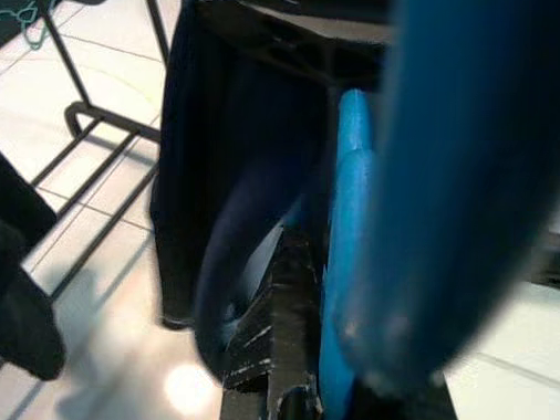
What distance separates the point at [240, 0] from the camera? around 0.081 meters
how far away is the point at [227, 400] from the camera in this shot around 0.069 meters
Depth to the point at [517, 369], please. around 0.770 meters
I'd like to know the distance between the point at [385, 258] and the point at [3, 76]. around 1.405 meters
